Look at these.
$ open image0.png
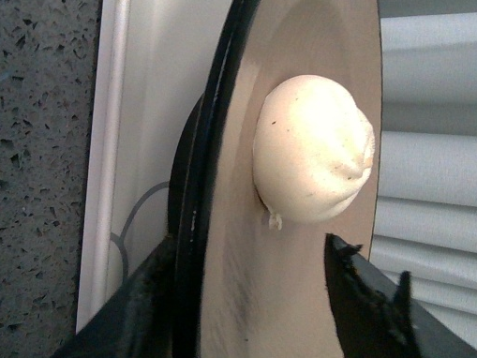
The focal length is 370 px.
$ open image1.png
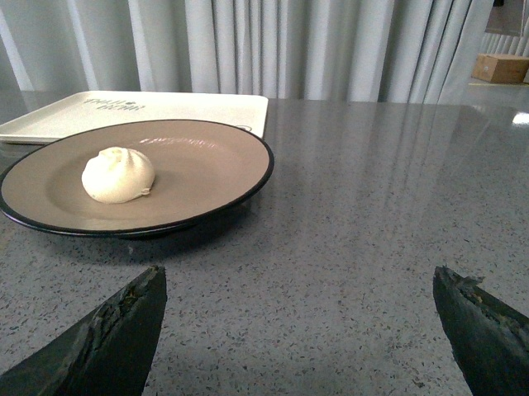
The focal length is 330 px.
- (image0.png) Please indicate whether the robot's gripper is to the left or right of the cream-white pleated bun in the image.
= left
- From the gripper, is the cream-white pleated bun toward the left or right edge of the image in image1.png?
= left
